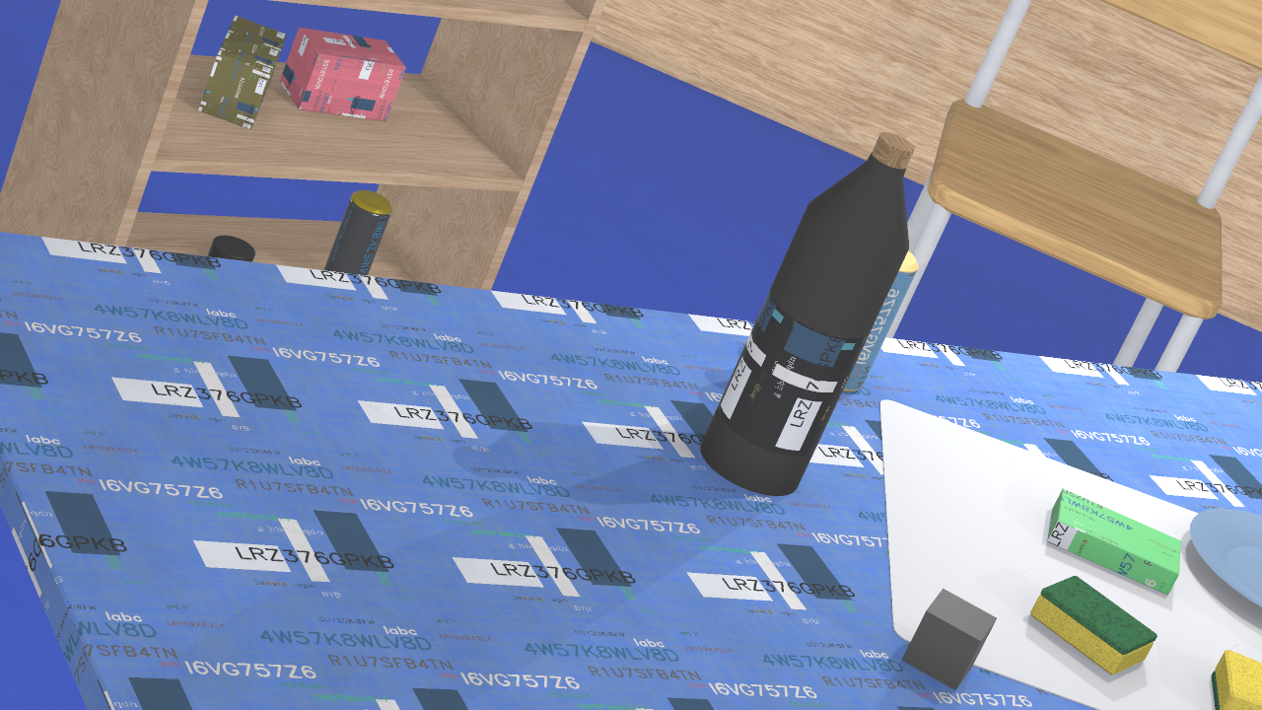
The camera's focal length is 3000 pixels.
camera distance: the cube at [948, 639] less than point [1229, 564]? Write 1 for yes and 0 for no.
1
camera distance: point [334, 38] less than the bottle at [812, 325]? Write 1 for yes and 0 for no.
0
camera distance: point [824, 184] less than the sponge at [1093, 624]? Write 1 for yes and 0 for no.
0
camera distance: the box at [1115, 541] less than point [285, 570]? Write 1 for yes and 0 for no.
0
Is the separation between point [680, 323] and the camera under 2 m? Write 1 for yes and 0 for no.
0
Compute the depth of point [525, 461] in camera coordinates.
About 2.35 m.
